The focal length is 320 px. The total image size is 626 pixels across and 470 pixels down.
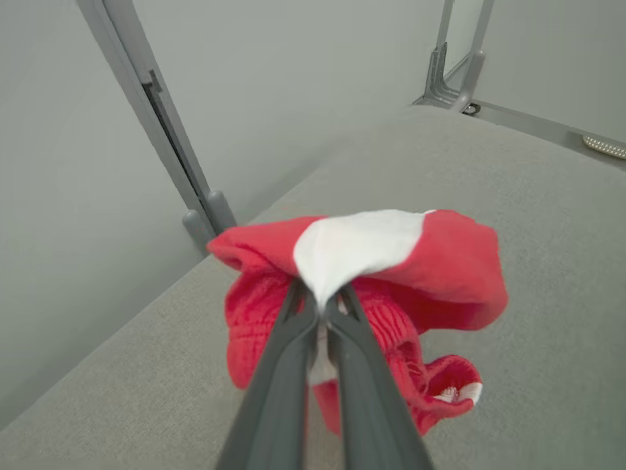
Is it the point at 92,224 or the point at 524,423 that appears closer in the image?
the point at 524,423

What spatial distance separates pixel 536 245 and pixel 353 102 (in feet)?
2.330

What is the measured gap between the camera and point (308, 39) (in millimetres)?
706

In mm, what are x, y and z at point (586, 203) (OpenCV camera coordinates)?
(384, -45, 421)

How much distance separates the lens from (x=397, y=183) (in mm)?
483

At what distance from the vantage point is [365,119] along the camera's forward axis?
103.5 cm

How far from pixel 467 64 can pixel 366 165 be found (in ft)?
2.974

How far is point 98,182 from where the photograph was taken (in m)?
0.510

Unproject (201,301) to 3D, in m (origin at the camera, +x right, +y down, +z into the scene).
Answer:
(-0.134, 0.079, 0.388)

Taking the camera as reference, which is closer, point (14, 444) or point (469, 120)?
point (14, 444)

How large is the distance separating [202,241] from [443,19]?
107.5 cm

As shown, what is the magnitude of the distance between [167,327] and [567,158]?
2.069 feet

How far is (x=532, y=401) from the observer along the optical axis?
277mm

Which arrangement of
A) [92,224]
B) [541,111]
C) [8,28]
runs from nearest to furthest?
[8,28], [92,224], [541,111]

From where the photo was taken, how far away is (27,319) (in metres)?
0.515

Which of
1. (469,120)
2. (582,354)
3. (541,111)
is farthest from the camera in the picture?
(541,111)

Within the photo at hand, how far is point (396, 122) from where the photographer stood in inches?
24.00

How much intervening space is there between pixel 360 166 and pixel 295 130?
35.2 centimetres

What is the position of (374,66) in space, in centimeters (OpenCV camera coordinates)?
(18.1, -49.1, 93.4)

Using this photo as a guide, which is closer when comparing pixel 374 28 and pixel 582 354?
pixel 582 354

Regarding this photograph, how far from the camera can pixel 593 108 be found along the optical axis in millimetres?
922

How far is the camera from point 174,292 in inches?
16.20

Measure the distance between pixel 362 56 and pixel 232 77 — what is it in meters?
0.425
